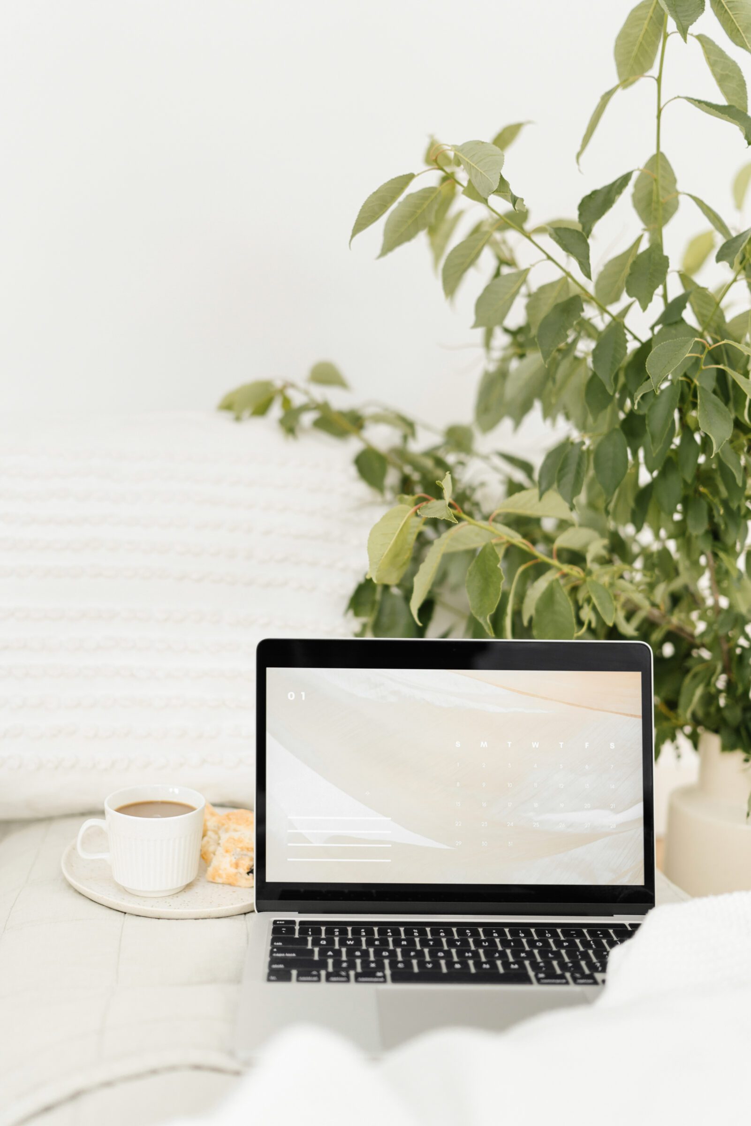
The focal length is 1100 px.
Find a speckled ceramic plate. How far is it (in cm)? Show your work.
Pixel: (151, 908)
Opposite edges: (63, 874), (252, 908)
Size in the image = √((252 - 63)² + (908 - 874)²) = 192 px
Actual size ≈ 14.8 cm
Depth = focal length · actual size / size in the image = 1100 · 14.8 / 192 = 84.8 cm
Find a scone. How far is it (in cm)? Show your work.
Pixel: (229, 847)
Opposite edges: (224, 813), (234, 886)
Size in the image = √((234 - 224)² + (886 - 813)²) = 74 px
Actual size ≈ 6.0 cm
Depth = focal length · actual size / size in the image = 1100 · 6.0 / 74 = 89.2 cm
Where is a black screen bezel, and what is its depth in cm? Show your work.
Pixel: (458, 892)
Opposite edges: (256, 777), (651, 780)
Size in the image = √((651 - 256)² + (780 - 777)²) = 395 px
Actual size ≈ 31.2 cm
Depth = focal length · actual size / size in the image = 1100 · 31.2 / 395 = 86.9 cm
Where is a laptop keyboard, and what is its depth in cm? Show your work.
Pixel: (443, 953)
Opposite edges: (270, 953), (625, 939)
Size in the image = √((625 - 270)² + (953 - 939)²) = 355 px
Actual size ≈ 25.0 cm
Depth = focal length · actual size / size in the image = 1100 · 25.0 / 355 = 77.5 cm
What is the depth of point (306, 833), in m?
0.857
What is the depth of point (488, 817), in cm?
86.3
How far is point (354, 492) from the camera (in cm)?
111.1
